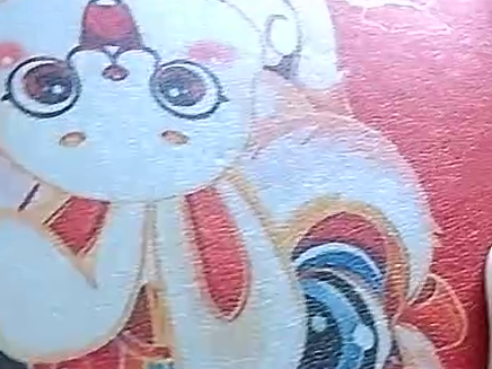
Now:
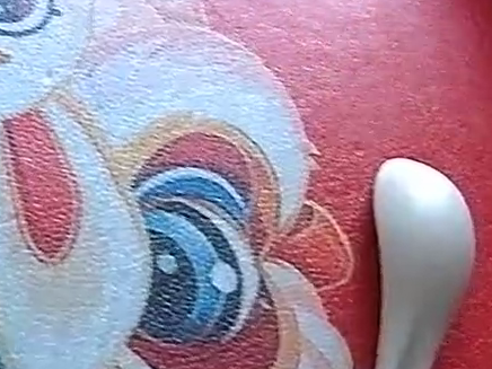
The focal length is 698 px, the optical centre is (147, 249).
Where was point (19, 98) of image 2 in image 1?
[197, 176]
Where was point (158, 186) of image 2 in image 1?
[312, 258]
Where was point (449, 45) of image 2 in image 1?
out of view
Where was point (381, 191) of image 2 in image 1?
out of view
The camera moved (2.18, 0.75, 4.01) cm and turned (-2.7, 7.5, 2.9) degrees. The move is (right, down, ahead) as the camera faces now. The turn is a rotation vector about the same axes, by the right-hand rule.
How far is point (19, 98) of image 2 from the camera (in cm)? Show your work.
Same point in image 1: (197, 176)
Lens distortion: small
Without the rotation = (197, 176) rotated by (2.7, -7.5, -2.9) degrees = (101, 142)
Shift in x = 101 - 19 = 82 px
Pixels from centre = 101 - 147 = -46 px
Depth = (focal length * move right - pixels from centre * move ahead) / shift = (698 * 2.18 - (-46) * 4.01) / 82 = (1521.64 - (-184.46)) / 82 = 1706.1 / 82 = 20.8 cm
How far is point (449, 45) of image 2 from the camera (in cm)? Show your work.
Same point in image 1: out of view, so can't triangulate
Depth ≈ 26.3 cm
